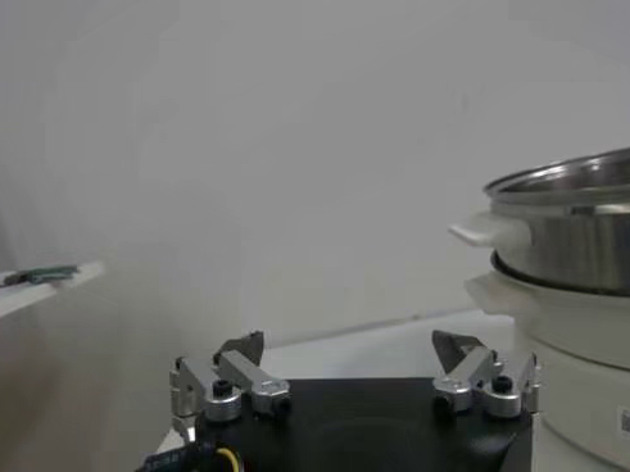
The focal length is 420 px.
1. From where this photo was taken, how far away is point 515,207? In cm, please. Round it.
Around 32 centimeters
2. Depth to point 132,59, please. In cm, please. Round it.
Around 67 centimeters
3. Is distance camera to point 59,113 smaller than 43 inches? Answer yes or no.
Yes
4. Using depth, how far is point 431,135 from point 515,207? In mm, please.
Around 347 millimeters
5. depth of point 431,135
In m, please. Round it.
Around 0.64 meters
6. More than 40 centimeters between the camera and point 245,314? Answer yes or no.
Yes
